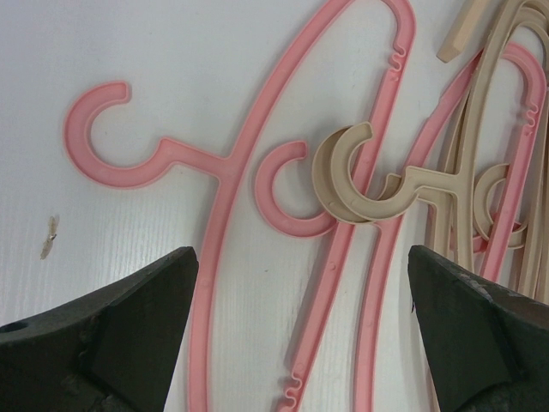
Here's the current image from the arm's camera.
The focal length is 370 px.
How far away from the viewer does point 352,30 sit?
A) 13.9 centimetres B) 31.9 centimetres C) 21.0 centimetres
B)
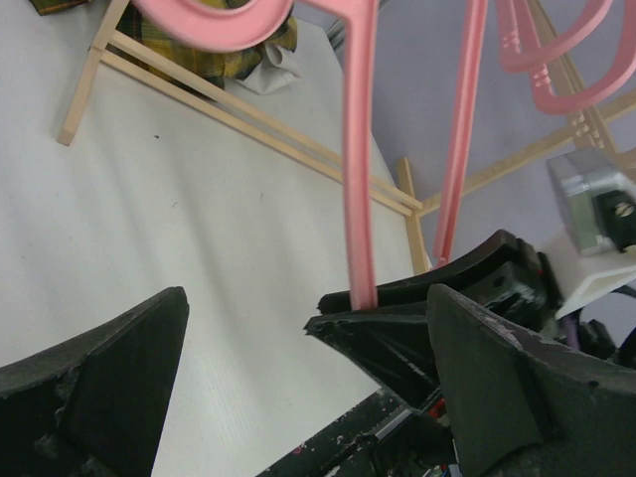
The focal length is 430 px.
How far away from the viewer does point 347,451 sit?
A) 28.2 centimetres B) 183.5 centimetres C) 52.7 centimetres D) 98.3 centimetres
C)
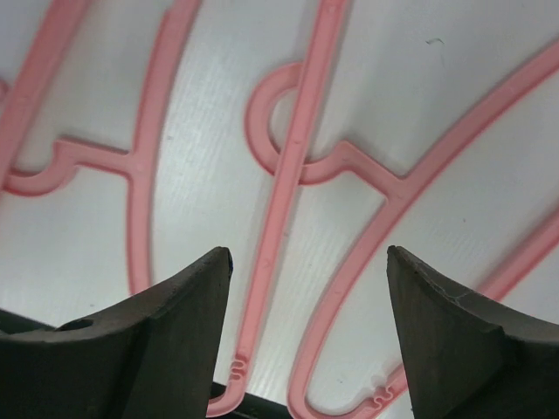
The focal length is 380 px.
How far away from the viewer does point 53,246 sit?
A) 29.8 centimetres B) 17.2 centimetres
A)
